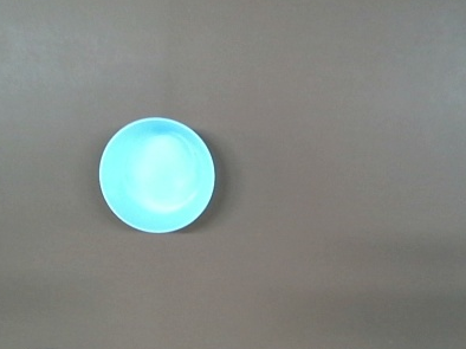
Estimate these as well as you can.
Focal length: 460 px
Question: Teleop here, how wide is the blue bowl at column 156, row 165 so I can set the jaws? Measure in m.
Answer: 0.12

